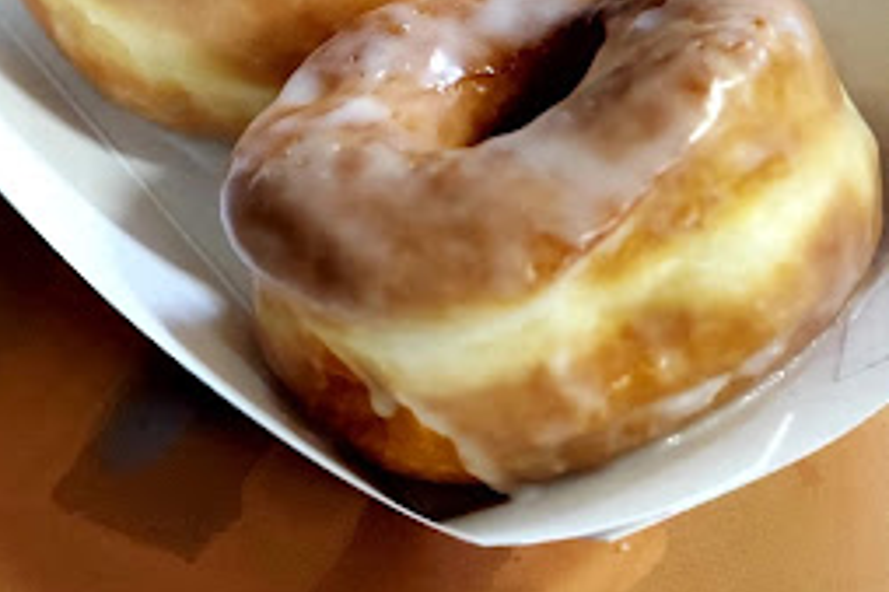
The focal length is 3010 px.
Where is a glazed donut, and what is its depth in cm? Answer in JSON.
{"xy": [554, 211], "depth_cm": 40.4}
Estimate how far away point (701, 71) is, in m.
0.416
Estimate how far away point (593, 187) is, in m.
0.406
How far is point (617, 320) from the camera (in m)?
0.410
